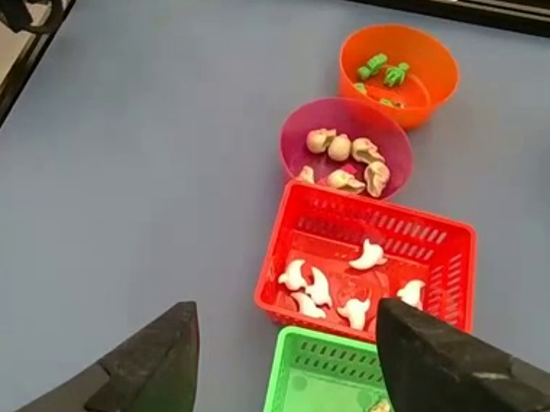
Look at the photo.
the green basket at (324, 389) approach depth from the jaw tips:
200 mm
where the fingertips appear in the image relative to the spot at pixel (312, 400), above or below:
above
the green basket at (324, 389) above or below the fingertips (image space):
below
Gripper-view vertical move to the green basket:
down
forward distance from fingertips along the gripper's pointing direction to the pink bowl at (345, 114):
365 mm
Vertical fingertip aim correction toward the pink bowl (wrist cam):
up
